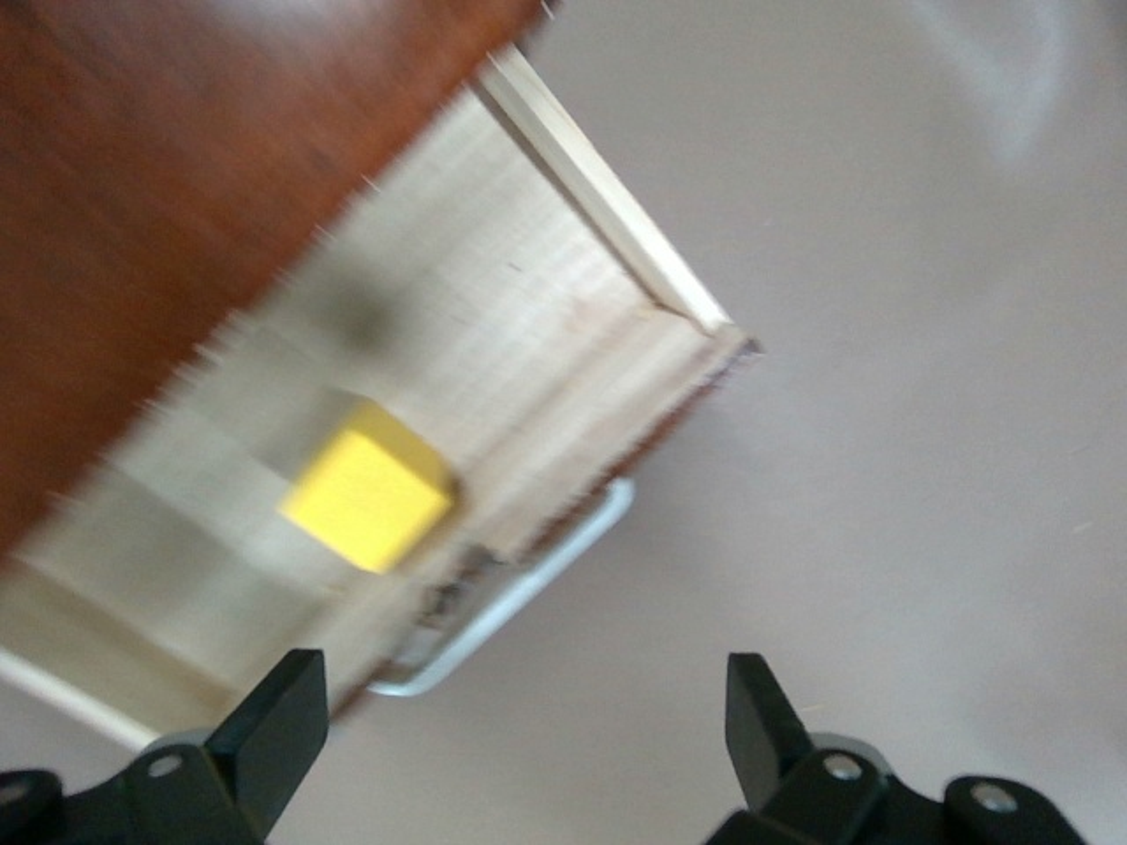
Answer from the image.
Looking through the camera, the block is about 29.3 centimetres away.
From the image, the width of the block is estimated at 6.0 centimetres.
